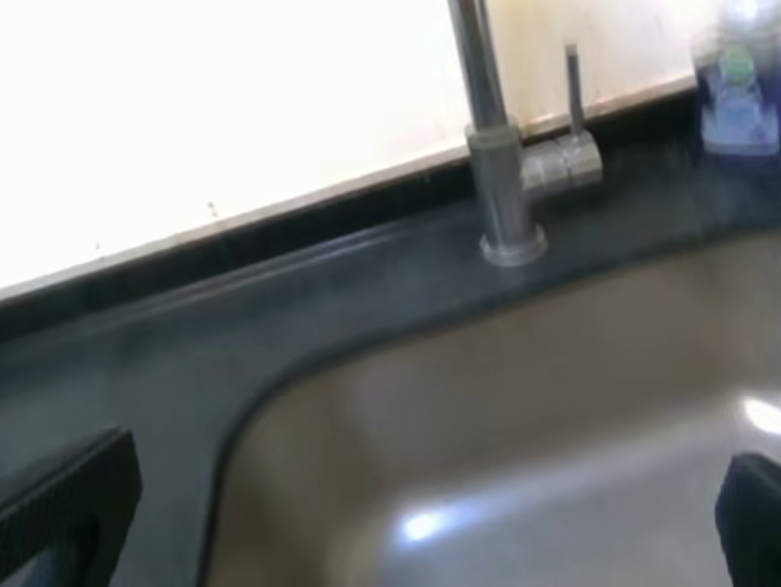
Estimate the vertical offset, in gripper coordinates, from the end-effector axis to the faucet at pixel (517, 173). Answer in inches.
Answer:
down: 2.7in
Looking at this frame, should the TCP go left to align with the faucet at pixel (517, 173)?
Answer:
no
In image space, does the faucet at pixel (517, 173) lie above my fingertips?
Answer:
yes
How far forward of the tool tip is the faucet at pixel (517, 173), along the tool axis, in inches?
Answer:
13.2in
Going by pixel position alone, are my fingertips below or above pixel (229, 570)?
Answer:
above
